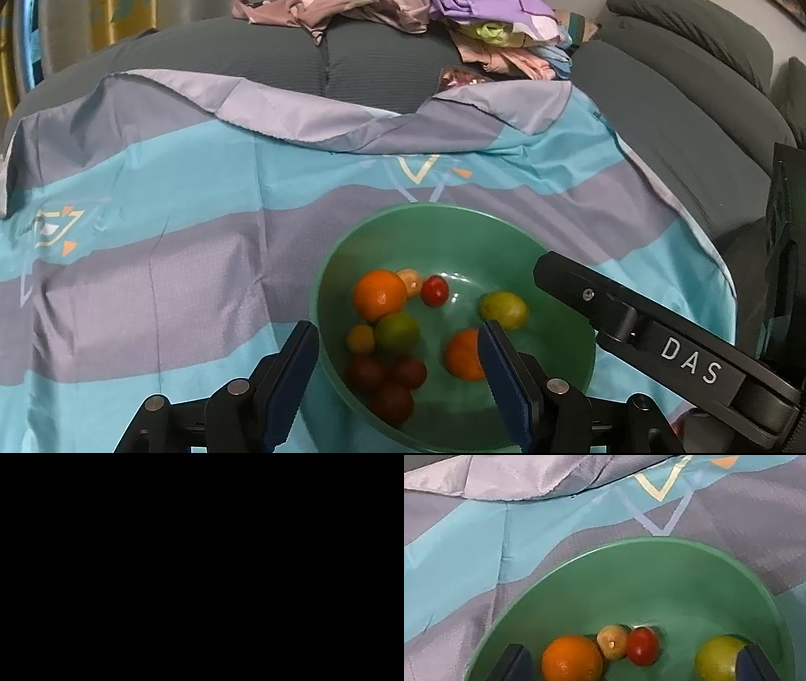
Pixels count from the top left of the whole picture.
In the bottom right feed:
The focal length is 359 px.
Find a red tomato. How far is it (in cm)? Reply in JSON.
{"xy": [642, 646], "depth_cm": 25.2}
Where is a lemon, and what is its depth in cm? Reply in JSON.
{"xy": [718, 662], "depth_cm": 20.9}
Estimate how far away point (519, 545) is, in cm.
44.0
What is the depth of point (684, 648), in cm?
25.4
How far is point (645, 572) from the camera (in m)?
0.25
